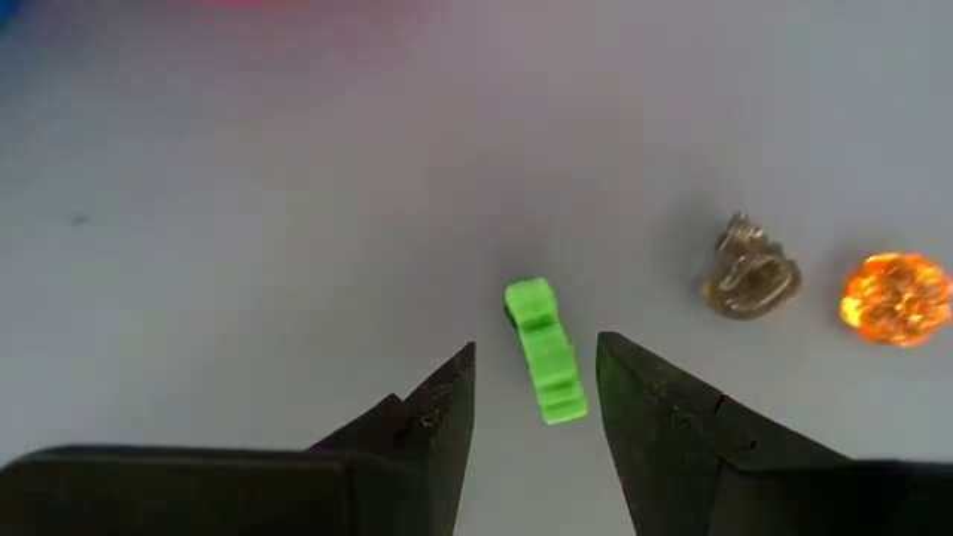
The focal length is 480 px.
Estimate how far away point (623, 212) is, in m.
0.124
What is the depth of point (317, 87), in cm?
11.7
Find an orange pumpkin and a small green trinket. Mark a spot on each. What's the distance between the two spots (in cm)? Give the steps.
Orange pumpkin: at (894, 295), depth ≈ 12.3 cm
Small green trinket: at (544, 353), depth ≈ 11.4 cm
Difference in the image plane ≈ 9.3 cm
Depth difference = 12.3 − 11.4 = 0.9 cm
Total distance = √(difference in the image plane² + depth difference²) = √(9.3² + 0.9²) = 9.3 cm
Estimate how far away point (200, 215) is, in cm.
12.1
